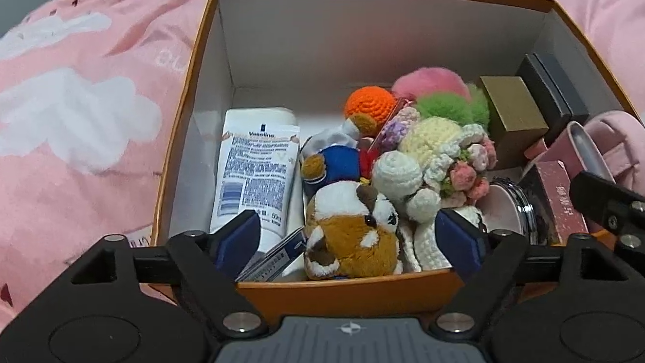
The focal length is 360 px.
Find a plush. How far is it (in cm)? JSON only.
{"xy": [352, 222], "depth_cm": 19.4}
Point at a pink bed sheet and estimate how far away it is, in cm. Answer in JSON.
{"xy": [68, 106], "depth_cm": 20.2}
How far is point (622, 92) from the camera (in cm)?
21.4
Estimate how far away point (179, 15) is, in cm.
31.7
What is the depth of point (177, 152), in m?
0.16
